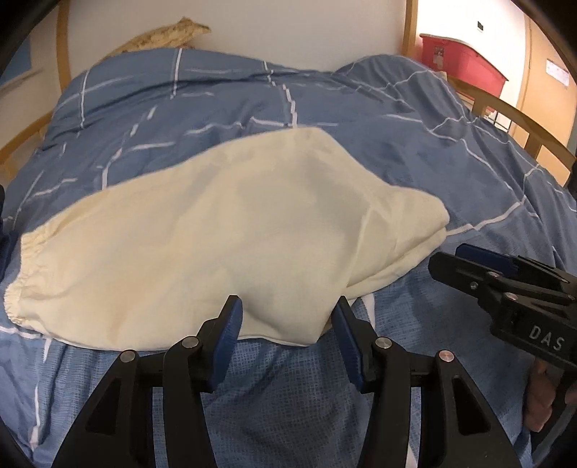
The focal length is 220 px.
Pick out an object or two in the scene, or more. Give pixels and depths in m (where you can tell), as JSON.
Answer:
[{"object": "red storage bin", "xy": [458, 54]}, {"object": "blue checked duvet", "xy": [415, 151], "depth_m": 0.277}]

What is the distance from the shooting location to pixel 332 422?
85 mm

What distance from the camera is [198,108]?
35.4 cm

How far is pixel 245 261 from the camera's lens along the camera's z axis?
5.23 inches

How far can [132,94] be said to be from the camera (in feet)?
1.42

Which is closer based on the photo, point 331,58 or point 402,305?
point 402,305

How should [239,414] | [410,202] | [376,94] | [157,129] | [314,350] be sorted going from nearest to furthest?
[239,414], [314,350], [410,202], [157,129], [376,94]

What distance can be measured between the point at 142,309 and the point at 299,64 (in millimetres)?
1116

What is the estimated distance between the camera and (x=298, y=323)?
108 mm

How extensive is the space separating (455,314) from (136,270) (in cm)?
23.3

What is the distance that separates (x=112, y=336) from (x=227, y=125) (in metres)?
0.32

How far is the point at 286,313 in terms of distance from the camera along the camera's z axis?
0.11 metres

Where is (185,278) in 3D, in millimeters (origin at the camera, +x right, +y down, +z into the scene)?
(-65, 22, 131)

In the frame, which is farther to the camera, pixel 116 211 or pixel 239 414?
pixel 116 211

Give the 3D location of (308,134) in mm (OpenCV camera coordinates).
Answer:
(28, -139, 255)

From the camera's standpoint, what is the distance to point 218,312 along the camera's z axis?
0.12m

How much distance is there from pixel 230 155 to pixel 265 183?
0.07m

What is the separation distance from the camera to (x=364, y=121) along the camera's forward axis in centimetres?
33.0
